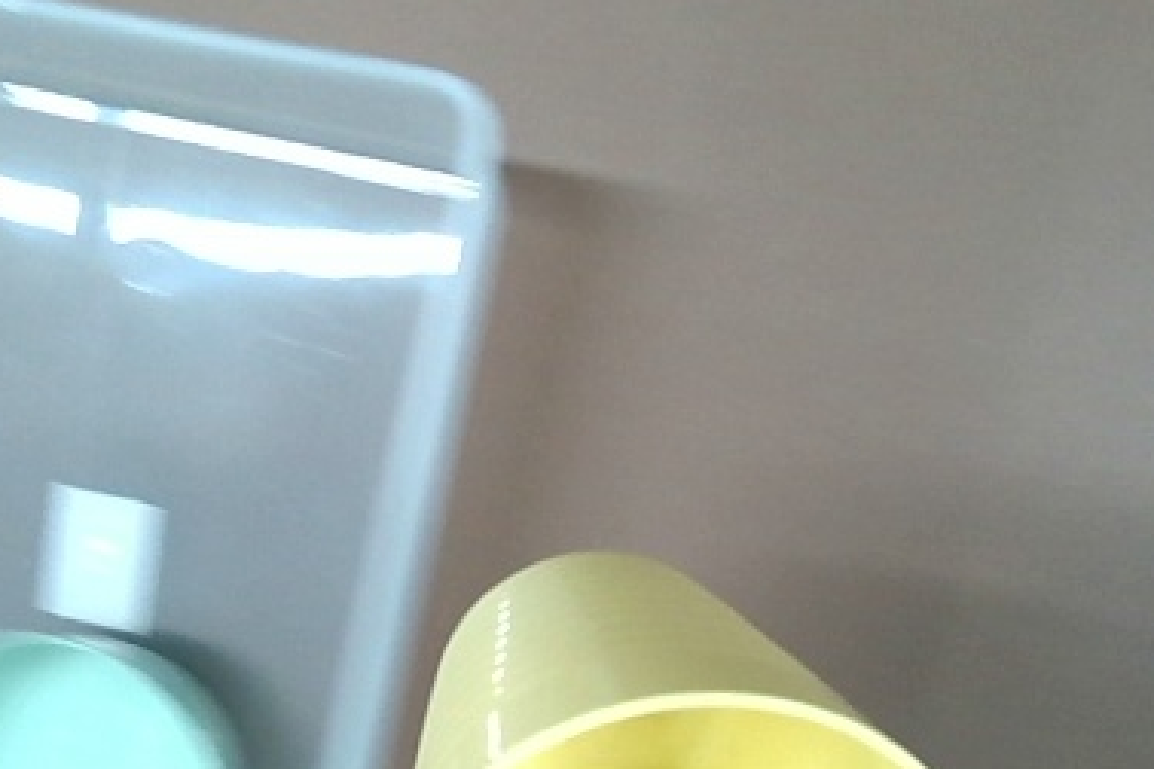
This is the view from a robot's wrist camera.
Does the small white label at x=102, y=553 have a width above 61 mm?
a: No b: Yes
a
Choose right or left: which way should the small white label at x=102, y=553 move to be centred horizontally in this photo?
a: left b: right
b
